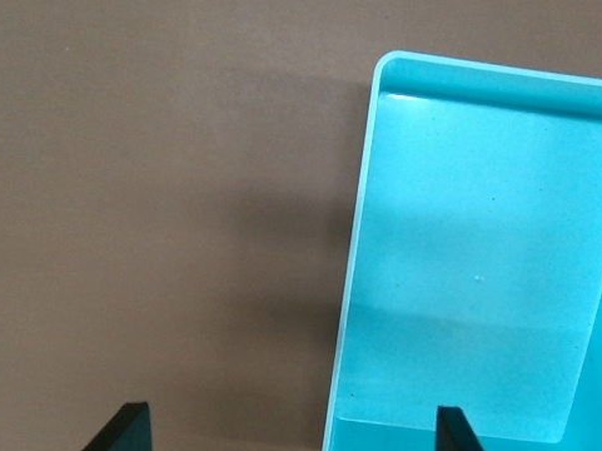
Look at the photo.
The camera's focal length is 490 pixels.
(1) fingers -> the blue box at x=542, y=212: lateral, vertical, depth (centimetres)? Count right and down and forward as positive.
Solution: +19.3, -5.6, +25.0
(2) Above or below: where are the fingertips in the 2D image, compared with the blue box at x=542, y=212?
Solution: below
